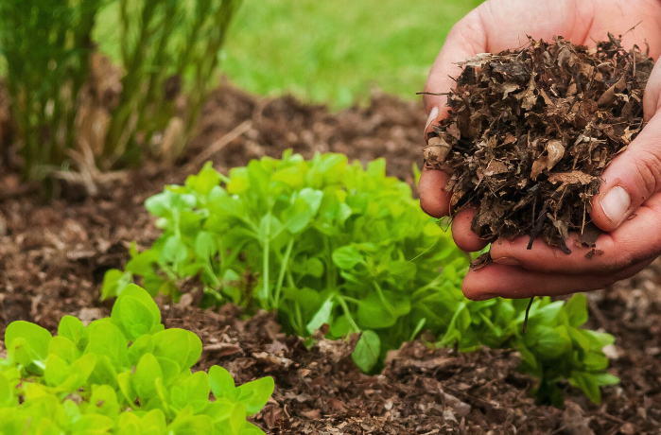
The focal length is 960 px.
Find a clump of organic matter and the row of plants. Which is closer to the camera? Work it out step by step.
Clump of organic matter: at (538, 135), depth ≈ 49.2 cm
Row of plants: at (348, 269), depth ≈ 56.2 cm
Compare the depths: 49.2 < 56.2
Closer: clump of organic matter
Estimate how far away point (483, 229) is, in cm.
50.1
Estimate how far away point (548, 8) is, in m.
0.608
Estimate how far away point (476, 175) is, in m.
0.493
